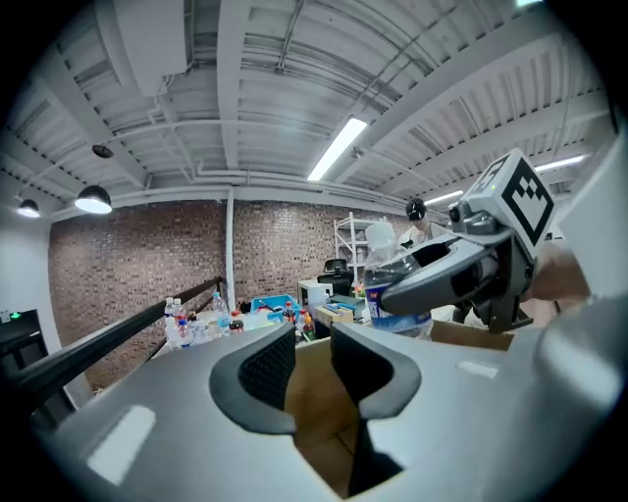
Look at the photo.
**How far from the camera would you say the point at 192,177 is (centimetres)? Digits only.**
190.8

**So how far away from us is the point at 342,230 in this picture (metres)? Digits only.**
3.329

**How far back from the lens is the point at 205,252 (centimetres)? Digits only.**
222.4

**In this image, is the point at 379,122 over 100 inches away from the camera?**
no

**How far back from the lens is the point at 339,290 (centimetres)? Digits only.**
195.7

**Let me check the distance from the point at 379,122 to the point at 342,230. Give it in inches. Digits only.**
87.8

